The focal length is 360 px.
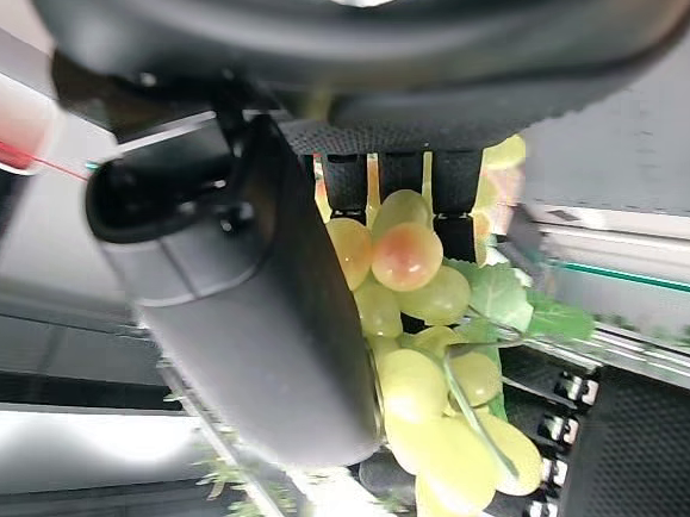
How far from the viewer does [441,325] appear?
4.56 inches

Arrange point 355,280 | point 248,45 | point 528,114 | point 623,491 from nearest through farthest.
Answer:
point 248,45 → point 528,114 → point 355,280 → point 623,491

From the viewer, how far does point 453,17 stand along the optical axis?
42 mm

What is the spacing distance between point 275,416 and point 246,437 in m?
0.016

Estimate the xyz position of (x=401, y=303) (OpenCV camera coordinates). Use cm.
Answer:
(1.7, 1.4, 10.9)

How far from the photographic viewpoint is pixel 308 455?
0.086 m

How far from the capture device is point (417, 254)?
0.096 metres

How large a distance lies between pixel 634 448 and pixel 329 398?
181 millimetres

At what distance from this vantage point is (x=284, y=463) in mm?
91

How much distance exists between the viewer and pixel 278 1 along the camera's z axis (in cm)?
4.1

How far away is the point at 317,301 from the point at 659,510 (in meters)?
0.206

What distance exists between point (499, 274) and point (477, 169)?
3.8 centimetres

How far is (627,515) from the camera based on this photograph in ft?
0.514

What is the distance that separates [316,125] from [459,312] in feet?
0.250

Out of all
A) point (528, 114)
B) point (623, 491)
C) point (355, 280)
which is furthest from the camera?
point (623, 491)

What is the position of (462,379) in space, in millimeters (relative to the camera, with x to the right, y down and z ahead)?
(38, 39, 113)

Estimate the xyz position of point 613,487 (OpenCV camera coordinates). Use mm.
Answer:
(125, 107, 161)

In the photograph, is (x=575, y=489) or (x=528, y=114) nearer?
(x=528, y=114)

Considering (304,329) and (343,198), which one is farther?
(343,198)

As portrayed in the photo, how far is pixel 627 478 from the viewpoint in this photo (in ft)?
0.530

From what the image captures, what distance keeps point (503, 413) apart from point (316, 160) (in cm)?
11.5

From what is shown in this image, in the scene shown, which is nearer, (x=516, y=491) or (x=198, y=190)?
(x=198, y=190)

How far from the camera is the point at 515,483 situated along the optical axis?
0.393ft
